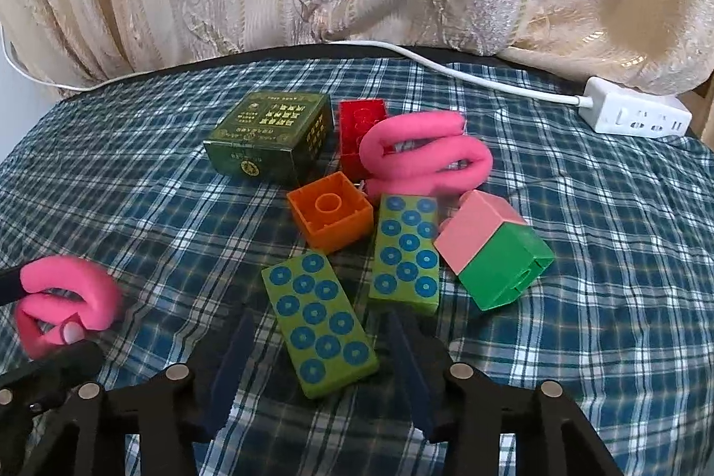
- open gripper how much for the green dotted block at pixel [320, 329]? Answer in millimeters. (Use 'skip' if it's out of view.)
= 30
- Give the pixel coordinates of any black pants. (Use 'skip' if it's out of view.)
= skip
